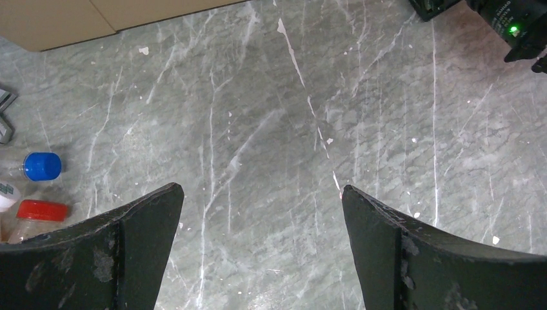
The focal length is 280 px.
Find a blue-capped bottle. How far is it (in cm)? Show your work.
Position in the image: (40, 167)
Edge pixels: (30, 153), (30, 180)
Span in pixels = 180 - 153 = 27 px
Actual span ≈ 2.8 cm
Depth = focal length * actual span / span in pixels = 280 * 2.8 / 27 = 29.0 cm
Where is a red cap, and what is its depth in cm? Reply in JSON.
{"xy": [39, 210], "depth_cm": 28.1}
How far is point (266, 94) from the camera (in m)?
0.352
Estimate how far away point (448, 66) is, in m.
0.378
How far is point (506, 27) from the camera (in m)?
0.259
